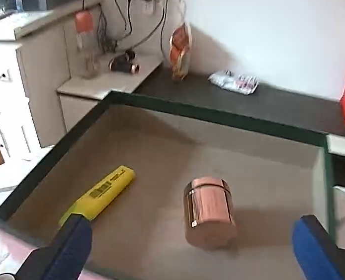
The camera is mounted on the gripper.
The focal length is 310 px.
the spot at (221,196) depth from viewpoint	26.6 cm
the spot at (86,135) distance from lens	35.6 cm
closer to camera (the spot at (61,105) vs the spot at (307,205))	The spot at (307,205)
